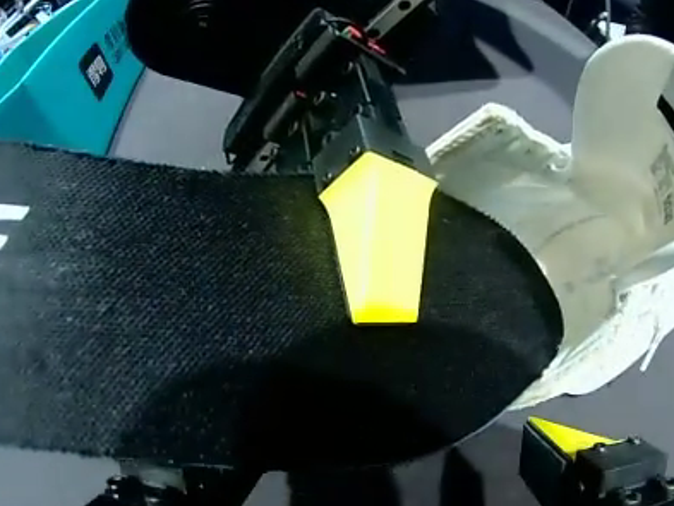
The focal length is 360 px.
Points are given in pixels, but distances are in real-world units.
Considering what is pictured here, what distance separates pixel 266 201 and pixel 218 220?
1.4 cm

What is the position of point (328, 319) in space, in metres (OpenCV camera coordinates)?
(-0.002, 0.014, 0.076)

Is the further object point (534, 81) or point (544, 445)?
point (534, 81)

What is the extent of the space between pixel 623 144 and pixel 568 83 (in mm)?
289

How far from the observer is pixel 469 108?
0.918 ft

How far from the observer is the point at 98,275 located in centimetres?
5.4

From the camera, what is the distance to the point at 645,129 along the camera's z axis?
78mm

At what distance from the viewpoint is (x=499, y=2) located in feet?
1.337

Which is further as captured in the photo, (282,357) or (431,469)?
(431,469)

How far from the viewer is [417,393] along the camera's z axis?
0.080 metres

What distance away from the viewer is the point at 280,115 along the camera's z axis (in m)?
0.126

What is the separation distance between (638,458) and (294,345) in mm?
81

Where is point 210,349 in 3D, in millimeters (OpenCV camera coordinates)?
(-23, 16, 60)

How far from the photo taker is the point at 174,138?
310 mm

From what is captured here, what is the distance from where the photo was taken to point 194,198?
7.0 centimetres

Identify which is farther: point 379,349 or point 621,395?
point 621,395

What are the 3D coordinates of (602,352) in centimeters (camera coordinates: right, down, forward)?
(12.8, 4.7, 13.7)

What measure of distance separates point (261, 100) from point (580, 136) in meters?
0.120

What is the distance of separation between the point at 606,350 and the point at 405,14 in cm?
17.3

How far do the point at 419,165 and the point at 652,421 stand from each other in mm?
213

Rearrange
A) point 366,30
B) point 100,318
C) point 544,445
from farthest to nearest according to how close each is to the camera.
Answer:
point 366,30, point 544,445, point 100,318

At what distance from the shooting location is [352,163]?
0.279ft

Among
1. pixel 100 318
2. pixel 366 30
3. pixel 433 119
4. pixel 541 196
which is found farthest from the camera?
pixel 433 119
